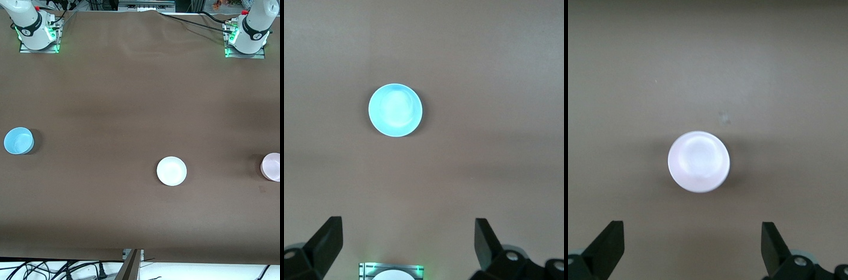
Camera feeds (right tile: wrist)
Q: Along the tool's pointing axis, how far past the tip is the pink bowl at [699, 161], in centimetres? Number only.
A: 33.1
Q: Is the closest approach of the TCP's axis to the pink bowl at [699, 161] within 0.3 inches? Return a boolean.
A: false
